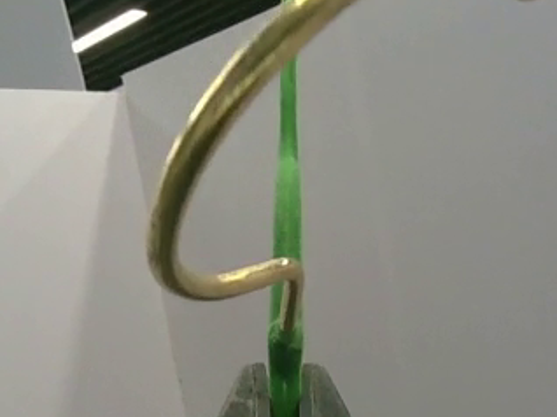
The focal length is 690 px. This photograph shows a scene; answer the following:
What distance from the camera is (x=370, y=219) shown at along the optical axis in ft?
2.616

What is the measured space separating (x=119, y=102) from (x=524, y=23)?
58.6 cm

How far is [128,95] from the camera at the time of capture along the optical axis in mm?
1038

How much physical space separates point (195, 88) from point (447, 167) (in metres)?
0.384

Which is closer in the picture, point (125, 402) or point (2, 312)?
point (2, 312)

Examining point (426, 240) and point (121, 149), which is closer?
point (426, 240)

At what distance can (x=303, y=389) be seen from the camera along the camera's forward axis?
122 mm

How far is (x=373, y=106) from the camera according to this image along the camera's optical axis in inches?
31.01

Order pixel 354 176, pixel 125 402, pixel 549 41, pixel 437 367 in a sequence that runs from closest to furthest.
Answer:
pixel 549 41 → pixel 437 367 → pixel 354 176 → pixel 125 402

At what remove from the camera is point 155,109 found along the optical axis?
39.63 inches

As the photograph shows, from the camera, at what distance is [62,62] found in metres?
1.094

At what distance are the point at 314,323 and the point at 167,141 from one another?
13.40 inches

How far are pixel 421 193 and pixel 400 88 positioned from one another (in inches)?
4.56

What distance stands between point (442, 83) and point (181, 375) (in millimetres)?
571

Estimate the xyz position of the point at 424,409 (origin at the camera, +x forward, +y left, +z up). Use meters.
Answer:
(0.765, -0.168, -0.230)

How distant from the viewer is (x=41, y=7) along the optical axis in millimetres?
1119

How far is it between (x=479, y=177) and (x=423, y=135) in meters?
0.078

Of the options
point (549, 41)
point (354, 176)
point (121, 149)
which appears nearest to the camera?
point (549, 41)

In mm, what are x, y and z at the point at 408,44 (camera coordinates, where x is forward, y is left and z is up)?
(755, -140, 172)

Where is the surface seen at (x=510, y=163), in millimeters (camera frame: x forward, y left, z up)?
(691, -232, 43)

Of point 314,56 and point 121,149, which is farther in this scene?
point 121,149

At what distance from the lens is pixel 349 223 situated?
81.7 cm

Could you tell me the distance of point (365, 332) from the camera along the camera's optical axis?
812 millimetres
